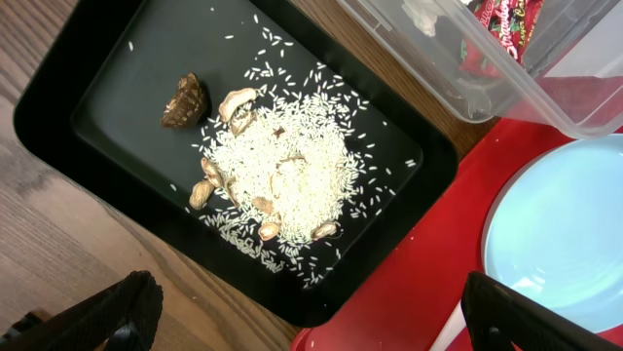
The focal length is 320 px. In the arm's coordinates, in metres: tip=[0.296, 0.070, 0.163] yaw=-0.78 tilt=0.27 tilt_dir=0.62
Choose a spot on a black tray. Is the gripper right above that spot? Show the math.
Black tray: pixel (98, 93)
Spot straight below the gripper: (301, 179)
Error right in the image ~ -0.158 m
Error up in the image ~ 0.067 m
Image right, in the arm's axes = (cos(yaw), sin(yaw)) = (cos(-0.78), sin(-0.78)) = (0.711, -0.703)
Image up, in the arm's axes = (-sin(yaw), cos(yaw)) = (0.703, 0.711)
Move = error right * image right + error up * image up = -0.158 * (0.711, -0.703) + 0.067 * (0.703, 0.711) = (-0.065, 0.159) m
New position = tip + move = (0.296, 0.070) + (-0.065, 0.159) = (0.231, 0.229) m
Length of the move = sqrt((-0.065)**2 + 0.159**2) = 0.172 m
Lined up (within 0.02 m)? 0.172 >= 0.02, so no
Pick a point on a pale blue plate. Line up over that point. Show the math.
Pale blue plate: pixel (552, 250)
Spot straight below the gripper: (301, 179)
Error right in the image ~ 0.232 m
Error up in the image ~ -0.068 m
Image right, in the arm's axes = (cos(yaw), sin(yaw)) = (cos(-0.78), sin(-0.78)) = (0.711, -0.703)
Image up, in the arm's axes = (-sin(yaw), cos(yaw)) = (0.703, 0.711)
Move = error right * image right + error up * image up = 0.232 * (0.711, -0.703) + (-0.068) * (0.703, 0.711) = (0.117, -0.211) m
New position = tip + move = (0.296, 0.070) + (0.117, -0.211) = (0.413, -0.141) m
Length of the move = sqrt(0.117**2 + (-0.211)**2) = 0.241 m
Lined up to begin with (within 0.02 m)? 0.241 >= 0.02, so no
